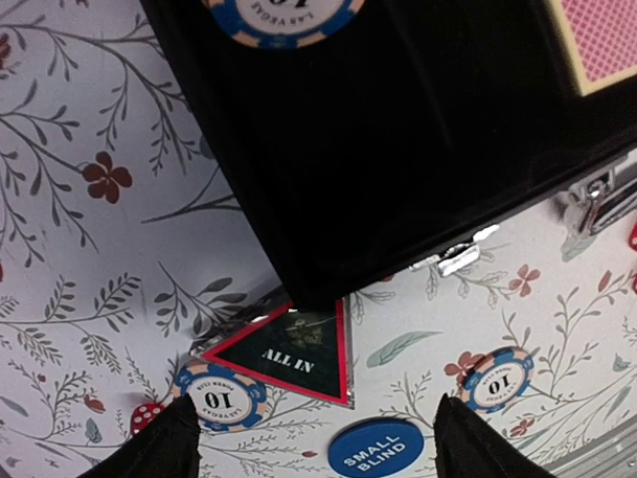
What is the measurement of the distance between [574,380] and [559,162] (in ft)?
0.488

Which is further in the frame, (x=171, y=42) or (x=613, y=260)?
(x=613, y=260)

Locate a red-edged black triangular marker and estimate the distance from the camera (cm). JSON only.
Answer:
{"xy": [293, 353], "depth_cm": 12.2}

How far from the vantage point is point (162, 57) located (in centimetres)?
9.5

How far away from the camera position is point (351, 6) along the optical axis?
79 mm

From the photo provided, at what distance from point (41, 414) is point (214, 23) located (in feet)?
0.715

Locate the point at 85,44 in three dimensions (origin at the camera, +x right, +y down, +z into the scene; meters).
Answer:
(-0.079, -0.066, 0.091)

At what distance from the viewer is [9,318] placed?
12.4cm

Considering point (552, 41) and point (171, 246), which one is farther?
point (171, 246)

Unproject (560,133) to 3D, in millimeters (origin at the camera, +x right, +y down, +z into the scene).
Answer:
(69, -30, 83)

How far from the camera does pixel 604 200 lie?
0.115 metres

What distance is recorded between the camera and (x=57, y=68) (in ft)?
0.303

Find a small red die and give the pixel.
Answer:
[146,415]

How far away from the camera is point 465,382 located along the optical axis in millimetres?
144

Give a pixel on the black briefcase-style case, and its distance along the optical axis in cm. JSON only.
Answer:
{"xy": [403, 149], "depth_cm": 9.3}

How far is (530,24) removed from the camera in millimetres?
77

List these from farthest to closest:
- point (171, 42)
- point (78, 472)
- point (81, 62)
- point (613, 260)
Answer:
point (78, 472)
point (613, 260)
point (81, 62)
point (171, 42)

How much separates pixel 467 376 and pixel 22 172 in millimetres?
206

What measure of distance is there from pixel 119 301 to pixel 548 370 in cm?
20.3

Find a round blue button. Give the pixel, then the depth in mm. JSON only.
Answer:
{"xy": [377, 450], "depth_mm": 154}

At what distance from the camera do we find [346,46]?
0.284 ft

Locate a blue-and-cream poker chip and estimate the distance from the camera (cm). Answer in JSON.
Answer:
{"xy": [220, 393], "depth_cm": 13.2}
